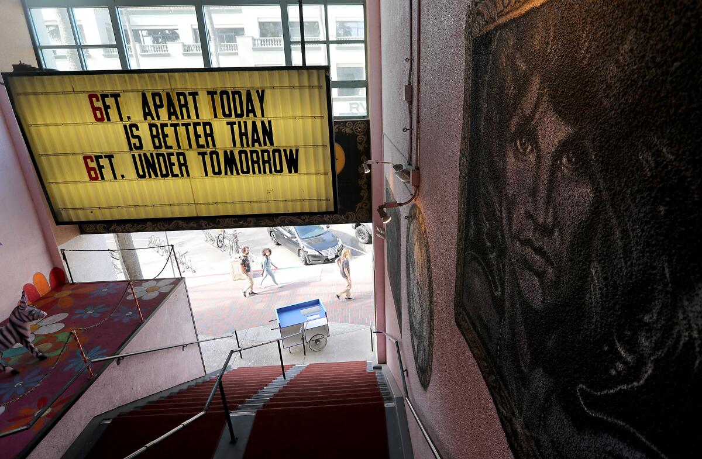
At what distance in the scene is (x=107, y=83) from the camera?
15.6ft

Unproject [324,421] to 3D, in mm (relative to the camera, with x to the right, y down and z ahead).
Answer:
(-277, 2042, 4039)

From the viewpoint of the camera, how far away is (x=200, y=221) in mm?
5734

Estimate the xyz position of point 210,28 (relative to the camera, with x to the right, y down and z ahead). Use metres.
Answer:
(-2.24, -3.20, 6.04)

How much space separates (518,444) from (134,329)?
5602mm

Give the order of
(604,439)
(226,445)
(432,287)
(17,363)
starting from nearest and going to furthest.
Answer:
1. (604,439)
2. (432,287)
3. (226,445)
4. (17,363)

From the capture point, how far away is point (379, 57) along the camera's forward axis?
5379 mm

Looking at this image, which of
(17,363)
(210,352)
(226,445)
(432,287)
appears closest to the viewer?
(432,287)

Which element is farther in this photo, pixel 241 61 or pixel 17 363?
pixel 241 61

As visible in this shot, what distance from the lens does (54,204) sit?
5320 millimetres

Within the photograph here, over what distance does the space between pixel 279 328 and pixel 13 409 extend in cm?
419

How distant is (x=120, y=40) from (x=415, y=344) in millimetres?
6381

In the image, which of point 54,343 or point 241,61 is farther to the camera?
point 241,61

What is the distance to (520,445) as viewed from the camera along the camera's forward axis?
1.18 metres

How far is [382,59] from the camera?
5.19 metres

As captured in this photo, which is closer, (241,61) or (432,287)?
(432,287)

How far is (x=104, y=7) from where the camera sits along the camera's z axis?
5844 mm

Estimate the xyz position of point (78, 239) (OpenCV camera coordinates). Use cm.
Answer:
(-489, 18, 681)

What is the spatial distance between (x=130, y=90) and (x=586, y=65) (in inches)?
213

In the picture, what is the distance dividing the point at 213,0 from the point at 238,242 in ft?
29.9

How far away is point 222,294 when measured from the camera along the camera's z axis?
10.3 m

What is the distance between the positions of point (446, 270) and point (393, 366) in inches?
160

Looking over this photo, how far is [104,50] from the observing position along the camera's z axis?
6020 millimetres
